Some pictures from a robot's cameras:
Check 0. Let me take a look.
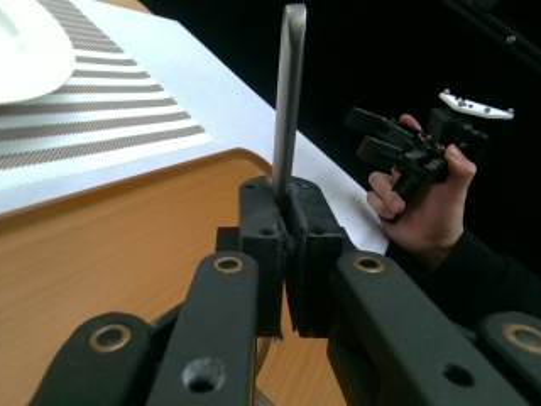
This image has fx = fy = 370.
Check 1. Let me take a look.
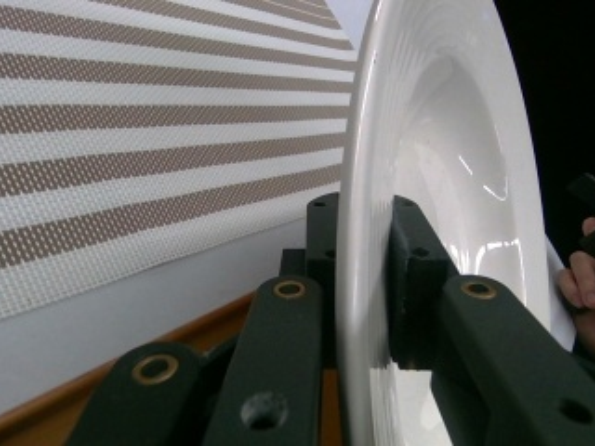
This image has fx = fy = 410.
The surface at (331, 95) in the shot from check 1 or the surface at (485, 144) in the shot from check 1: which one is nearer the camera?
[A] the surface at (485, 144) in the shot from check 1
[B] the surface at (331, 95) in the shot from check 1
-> [A]
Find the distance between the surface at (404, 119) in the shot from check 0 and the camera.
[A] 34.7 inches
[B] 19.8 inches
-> [B]
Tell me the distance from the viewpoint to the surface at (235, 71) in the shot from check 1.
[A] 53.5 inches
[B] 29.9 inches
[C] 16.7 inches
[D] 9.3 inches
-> [D]
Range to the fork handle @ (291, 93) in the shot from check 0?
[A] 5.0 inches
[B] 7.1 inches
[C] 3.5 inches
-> [C]
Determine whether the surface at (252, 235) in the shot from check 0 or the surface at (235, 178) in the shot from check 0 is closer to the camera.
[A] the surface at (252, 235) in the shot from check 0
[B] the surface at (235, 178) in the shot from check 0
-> [A]
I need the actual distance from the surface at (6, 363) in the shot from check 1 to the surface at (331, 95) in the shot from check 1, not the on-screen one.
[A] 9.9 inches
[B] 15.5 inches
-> [A]
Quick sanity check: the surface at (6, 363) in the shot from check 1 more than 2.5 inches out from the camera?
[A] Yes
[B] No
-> [A]
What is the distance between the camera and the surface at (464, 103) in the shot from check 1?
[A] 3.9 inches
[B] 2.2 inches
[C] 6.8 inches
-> [C]
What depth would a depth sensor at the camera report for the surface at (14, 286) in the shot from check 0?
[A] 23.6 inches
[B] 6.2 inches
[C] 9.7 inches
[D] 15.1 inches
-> [B]
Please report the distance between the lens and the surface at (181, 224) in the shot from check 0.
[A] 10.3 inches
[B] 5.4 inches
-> [A]
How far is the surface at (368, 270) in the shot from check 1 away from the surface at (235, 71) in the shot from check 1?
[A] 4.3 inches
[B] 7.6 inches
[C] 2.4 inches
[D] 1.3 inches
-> [B]
